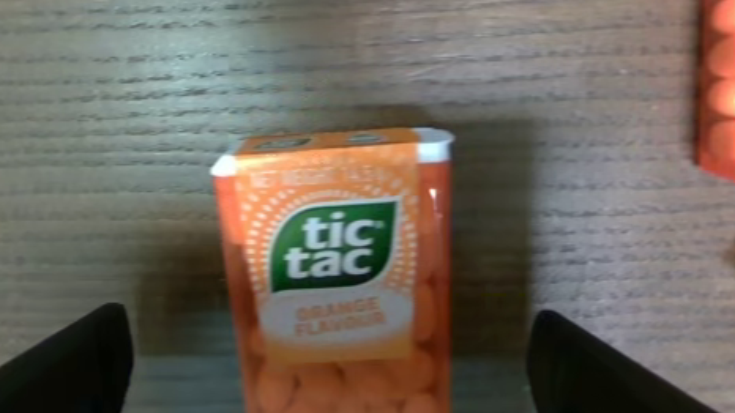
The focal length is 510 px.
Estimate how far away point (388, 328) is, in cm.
8.5
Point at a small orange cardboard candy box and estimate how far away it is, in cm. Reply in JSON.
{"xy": [332, 197], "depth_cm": 8.1}
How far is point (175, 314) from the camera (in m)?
0.103
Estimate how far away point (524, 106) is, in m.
0.093
